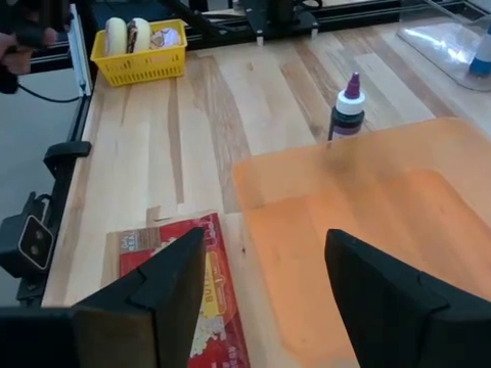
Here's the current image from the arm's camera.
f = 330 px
Prompt: fingertips to the red popcorn packet, full move in tool frame pls
Give it in mm. Roughly is fine. Just the number. Positive means left and up and forward.
Response: (+24, -156, +104)

